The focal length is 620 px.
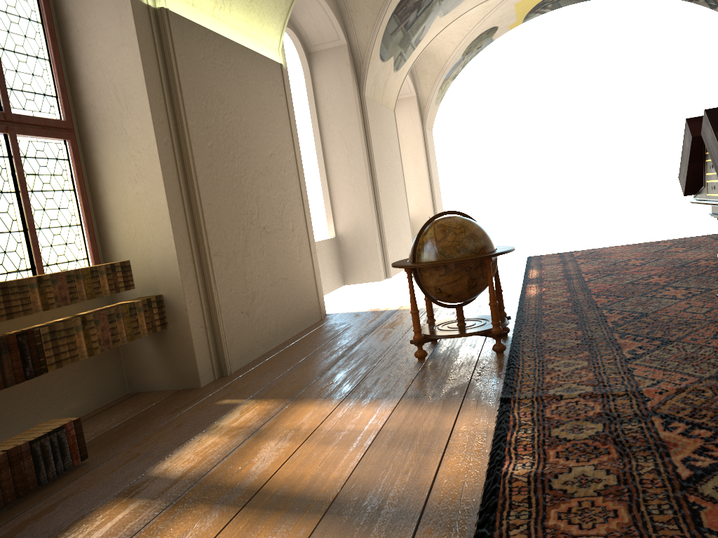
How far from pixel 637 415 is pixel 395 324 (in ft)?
15.4

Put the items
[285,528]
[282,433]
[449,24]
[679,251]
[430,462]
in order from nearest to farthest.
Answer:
[285,528]
[430,462]
[282,433]
[679,251]
[449,24]

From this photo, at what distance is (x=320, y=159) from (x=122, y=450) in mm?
9968

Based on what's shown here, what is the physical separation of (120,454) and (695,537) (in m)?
3.91

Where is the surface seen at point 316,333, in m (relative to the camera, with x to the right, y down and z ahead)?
(-0.59, 0.73, 8.65)

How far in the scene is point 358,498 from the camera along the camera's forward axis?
3.42 m

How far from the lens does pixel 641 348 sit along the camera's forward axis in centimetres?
541

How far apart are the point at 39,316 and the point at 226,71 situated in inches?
148

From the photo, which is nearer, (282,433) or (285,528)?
(285,528)

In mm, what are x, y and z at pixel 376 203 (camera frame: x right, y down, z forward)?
(408, -1782, 14203)

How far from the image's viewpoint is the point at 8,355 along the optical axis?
461cm

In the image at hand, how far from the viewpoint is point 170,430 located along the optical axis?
519cm

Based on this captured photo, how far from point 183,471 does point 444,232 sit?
130 inches

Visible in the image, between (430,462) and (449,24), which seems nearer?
(430,462)

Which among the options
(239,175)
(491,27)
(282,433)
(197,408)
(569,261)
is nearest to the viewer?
(282,433)

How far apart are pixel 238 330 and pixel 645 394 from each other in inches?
177

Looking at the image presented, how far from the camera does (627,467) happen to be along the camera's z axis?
10.6ft

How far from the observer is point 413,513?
3155mm

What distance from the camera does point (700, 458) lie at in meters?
3.22

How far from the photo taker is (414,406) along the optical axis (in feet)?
15.9

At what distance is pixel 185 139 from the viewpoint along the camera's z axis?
664cm

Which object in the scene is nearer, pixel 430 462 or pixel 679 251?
pixel 430 462

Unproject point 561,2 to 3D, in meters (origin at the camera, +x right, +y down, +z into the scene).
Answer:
(6.68, -9.22, 20.52)
